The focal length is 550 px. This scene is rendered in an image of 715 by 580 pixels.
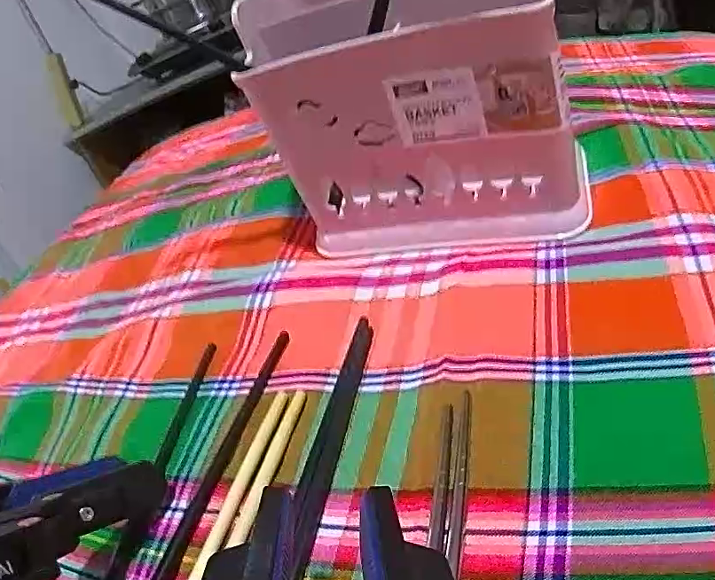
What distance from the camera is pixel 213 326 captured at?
0.272 meters

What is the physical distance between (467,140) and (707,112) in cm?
19.8

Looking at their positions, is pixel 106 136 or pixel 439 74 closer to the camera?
pixel 439 74

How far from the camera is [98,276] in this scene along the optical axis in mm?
387

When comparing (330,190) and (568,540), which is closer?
(568,540)

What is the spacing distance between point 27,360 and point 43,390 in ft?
0.182

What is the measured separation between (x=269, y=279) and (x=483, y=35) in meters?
0.164

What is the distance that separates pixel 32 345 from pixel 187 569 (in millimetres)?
253

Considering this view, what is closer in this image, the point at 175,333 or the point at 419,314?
the point at 419,314

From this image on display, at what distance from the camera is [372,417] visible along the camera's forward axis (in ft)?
0.641

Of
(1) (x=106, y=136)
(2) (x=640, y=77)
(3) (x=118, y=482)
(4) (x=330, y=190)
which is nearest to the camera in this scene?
(3) (x=118, y=482)

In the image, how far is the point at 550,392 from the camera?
17.7 cm

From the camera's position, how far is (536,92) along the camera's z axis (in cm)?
20.5

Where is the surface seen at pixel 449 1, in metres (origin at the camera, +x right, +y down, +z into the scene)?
(0.044, -0.135, 0.225)

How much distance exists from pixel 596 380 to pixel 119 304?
0.287 meters

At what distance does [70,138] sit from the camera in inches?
52.27

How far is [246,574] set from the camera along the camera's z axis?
0.260 feet

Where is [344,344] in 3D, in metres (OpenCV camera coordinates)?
(-0.005, 0.023, 0.232)

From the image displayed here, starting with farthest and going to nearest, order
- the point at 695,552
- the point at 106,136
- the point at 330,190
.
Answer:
the point at 106,136
the point at 330,190
the point at 695,552

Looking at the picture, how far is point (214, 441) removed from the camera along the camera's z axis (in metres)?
0.213

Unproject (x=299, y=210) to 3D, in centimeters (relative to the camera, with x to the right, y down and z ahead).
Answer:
(-3.5, -4.9, 33.5)

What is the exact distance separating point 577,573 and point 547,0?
19.9 cm

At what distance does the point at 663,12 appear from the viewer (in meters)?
1.258
